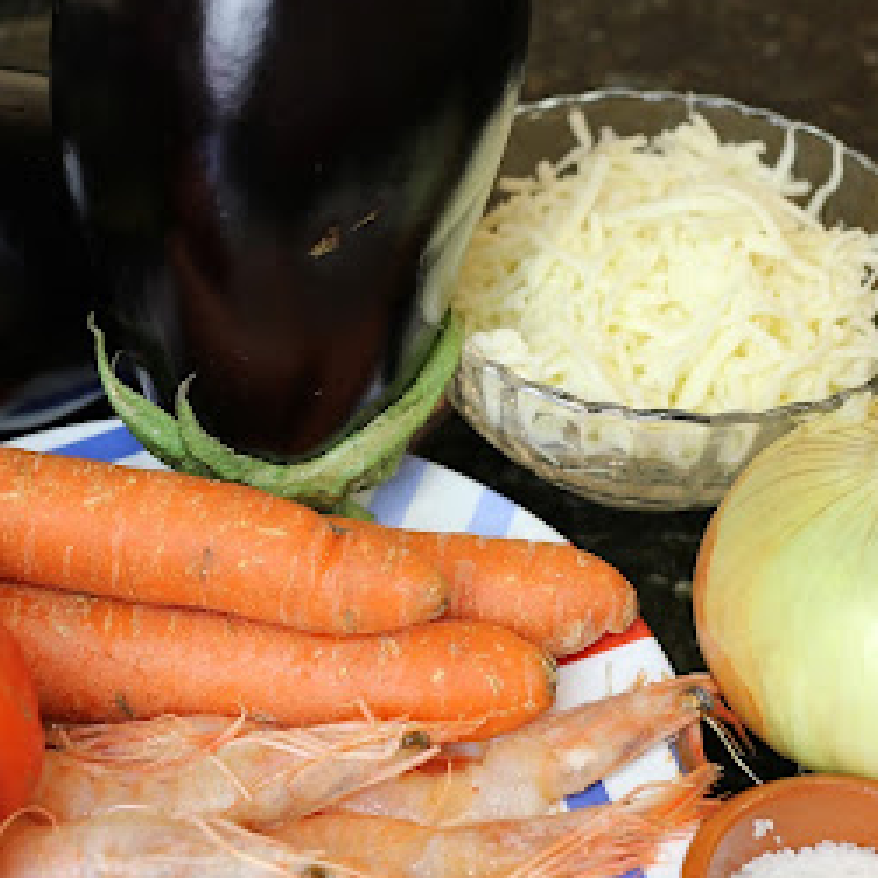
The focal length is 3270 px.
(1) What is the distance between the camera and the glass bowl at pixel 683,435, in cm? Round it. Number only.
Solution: 64
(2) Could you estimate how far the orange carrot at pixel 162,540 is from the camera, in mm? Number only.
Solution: 629
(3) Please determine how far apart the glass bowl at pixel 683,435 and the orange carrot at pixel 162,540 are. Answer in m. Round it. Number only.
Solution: 0.10
